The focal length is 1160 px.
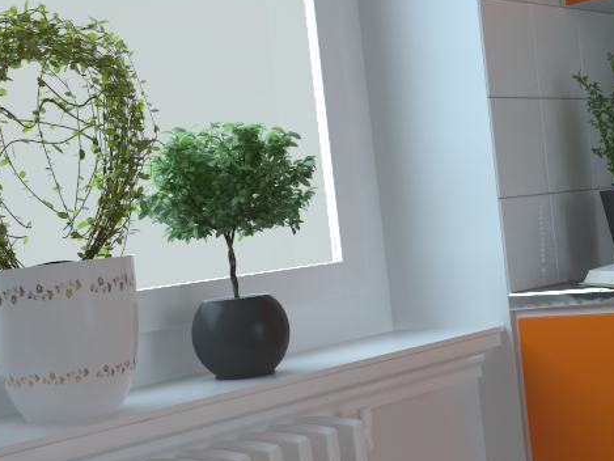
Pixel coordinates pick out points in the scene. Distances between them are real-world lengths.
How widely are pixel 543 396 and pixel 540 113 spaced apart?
559 mm

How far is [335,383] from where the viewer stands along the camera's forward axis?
184 cm

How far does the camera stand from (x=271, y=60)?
214 centimetres

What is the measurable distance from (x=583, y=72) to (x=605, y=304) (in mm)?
614

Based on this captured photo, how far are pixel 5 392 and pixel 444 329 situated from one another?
3.08 ft

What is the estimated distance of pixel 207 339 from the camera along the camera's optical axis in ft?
5.79

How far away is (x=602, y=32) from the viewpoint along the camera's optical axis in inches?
102

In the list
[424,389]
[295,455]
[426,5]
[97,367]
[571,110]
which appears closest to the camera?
[97,367]

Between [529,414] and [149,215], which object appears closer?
[149,215]

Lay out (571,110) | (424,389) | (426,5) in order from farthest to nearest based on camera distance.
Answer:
(571,110) → (426,5) → (424,389)

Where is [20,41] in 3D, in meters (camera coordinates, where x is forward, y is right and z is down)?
(1.56, -0.39, -0.26)

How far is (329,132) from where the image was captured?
2.23 metres

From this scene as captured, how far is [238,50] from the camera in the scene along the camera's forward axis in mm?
2076

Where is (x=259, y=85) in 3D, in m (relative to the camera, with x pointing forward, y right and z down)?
(2.11, -0.09, -0.26)

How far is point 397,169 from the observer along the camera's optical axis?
234 cm

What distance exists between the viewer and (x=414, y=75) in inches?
90.8

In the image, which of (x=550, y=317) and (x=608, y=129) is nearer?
(x=550, y=317)

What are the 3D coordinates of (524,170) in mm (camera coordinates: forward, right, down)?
(2281, 410, -111)

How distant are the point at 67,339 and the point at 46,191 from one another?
333mm

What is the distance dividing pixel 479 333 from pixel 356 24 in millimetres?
673

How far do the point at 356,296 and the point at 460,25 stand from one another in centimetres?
54

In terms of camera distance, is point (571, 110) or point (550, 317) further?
point (571, 110)

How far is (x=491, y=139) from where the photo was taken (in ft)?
7.25
